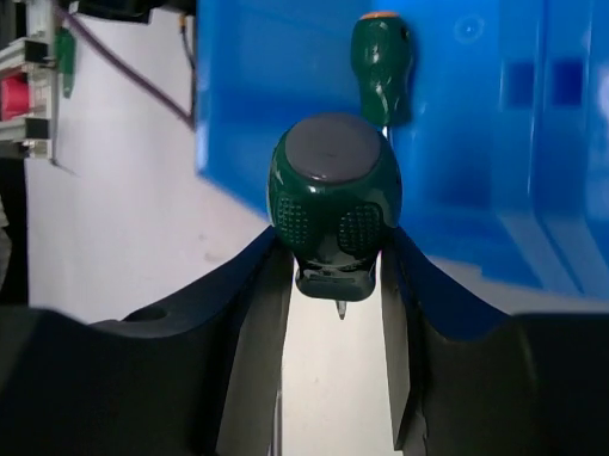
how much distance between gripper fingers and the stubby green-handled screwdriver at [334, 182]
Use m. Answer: 0.047 m
